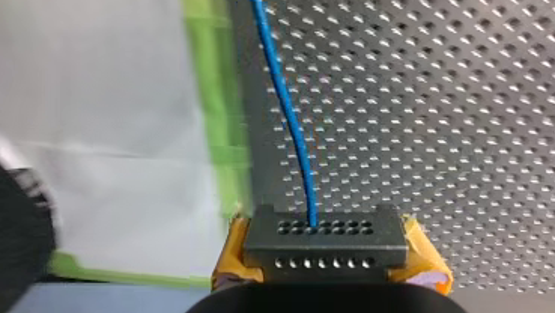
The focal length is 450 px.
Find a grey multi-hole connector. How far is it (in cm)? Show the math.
Position in the image: (348, 250)
Edge pixels: (244, 243), (405, 243)
Apparent span = 405 - 244 = 161 px
Real span ~ 4.4 cm
Distance = focal length * real span / apparent span = 450 * 4.4 / 161 = 12.3 cm
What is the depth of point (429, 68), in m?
0.361
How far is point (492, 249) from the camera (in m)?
0.461
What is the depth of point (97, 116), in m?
0.476
